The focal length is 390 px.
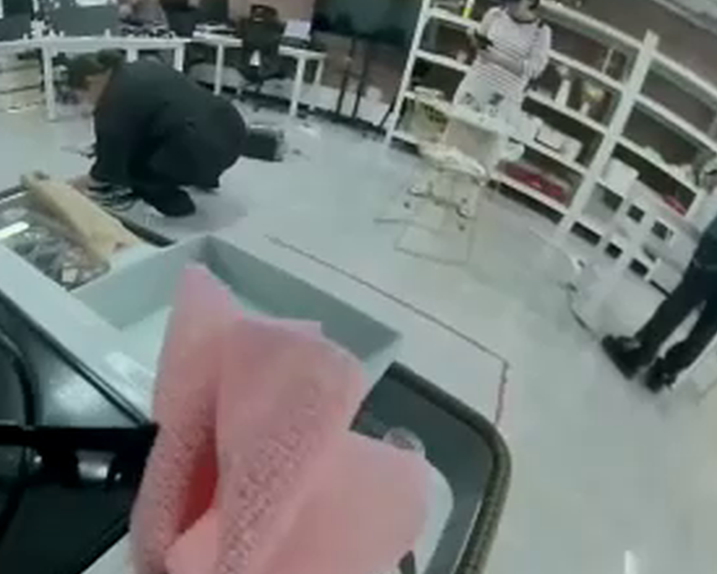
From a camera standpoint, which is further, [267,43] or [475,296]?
[267,43]

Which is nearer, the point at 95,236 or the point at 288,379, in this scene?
the point at 288,379

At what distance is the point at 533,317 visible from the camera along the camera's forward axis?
2197 millimetres

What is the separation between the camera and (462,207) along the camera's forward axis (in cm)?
316.6

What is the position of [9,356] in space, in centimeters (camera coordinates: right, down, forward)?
(-14.2, 2.2, 11.8)

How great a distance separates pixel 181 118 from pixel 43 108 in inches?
125.13

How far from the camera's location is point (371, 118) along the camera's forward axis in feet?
15.29

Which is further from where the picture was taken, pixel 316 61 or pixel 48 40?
pixel 316 61

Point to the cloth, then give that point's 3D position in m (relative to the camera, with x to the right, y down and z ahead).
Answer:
(243, 450), at (-0.027, 0.040, 0.089)

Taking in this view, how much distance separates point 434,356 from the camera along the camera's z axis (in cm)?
157.0

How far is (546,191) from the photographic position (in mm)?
4118

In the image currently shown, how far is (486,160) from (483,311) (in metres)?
1.33

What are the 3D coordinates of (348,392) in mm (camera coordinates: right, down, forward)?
(-2, 28, 106)

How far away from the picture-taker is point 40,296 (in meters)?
0.16

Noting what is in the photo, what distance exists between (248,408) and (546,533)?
1362mm

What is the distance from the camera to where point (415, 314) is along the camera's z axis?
177.3cm

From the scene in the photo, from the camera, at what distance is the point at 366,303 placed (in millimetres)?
1708

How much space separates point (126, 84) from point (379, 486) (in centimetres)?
176.8
